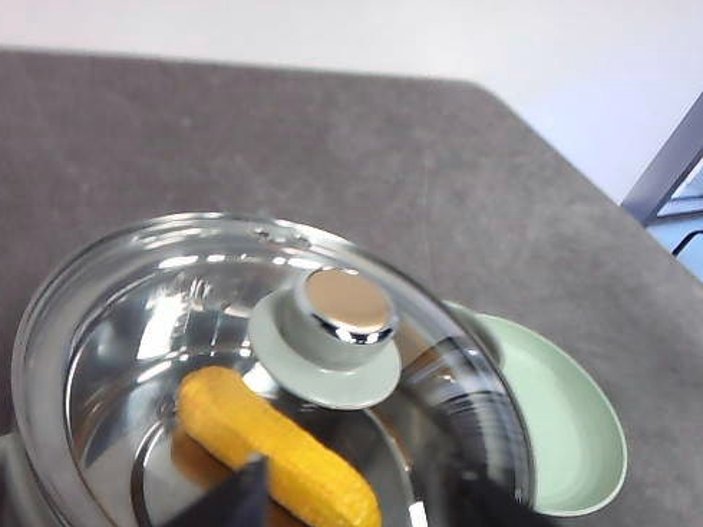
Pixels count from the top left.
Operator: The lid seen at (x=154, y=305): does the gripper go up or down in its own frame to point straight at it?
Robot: down
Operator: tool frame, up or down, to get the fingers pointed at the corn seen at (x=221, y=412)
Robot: down
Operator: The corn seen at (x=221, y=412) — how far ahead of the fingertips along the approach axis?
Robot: roughly 15.7 cm
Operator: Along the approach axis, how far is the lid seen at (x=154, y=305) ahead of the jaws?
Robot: roughly 21.4 cm
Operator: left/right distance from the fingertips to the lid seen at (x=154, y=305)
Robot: 10.7 cm left
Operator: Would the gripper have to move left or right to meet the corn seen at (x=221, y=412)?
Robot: left
